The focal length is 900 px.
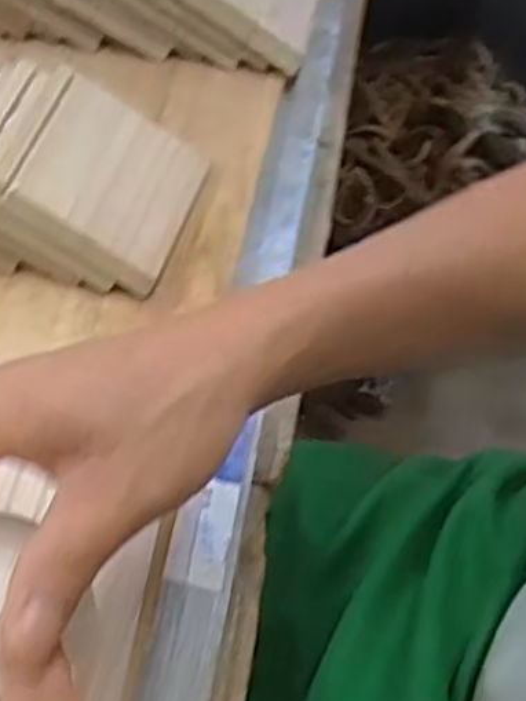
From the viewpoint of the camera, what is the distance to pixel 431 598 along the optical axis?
43.9 centimetres

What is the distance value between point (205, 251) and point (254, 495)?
133mm

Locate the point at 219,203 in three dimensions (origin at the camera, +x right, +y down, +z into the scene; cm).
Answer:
(-2.4, -7.9, 49.9)

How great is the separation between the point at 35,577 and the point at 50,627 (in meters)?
0.014

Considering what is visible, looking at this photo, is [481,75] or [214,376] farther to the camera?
[481,75]

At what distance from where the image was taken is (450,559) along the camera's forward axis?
17.70 inches

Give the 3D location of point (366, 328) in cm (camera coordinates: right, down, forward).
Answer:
(3.5, -0.7, 31.9)

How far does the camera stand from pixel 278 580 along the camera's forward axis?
0.463 metres

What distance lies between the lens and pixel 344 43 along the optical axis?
1.984ft

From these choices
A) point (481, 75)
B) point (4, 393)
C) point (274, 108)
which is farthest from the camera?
point (481, 75)

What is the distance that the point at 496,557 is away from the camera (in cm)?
45.1

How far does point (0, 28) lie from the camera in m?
0.534

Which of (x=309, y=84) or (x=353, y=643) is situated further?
(x=309, y=84)

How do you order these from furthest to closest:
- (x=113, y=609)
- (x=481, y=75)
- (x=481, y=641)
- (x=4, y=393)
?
(x=481, y=75), (x=481, y=641), (x=113, y=609), (x=4, y=393)

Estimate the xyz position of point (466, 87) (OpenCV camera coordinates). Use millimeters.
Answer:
(317, -413, 1531)

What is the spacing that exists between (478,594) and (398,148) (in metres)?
1.026

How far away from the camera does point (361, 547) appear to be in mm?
472

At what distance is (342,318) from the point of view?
1.005ft

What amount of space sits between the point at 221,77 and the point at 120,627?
331 millimetres

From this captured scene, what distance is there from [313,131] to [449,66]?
3.580 ft

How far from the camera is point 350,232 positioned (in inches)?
51.69

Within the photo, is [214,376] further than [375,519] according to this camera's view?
No

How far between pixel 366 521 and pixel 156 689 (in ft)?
0.508
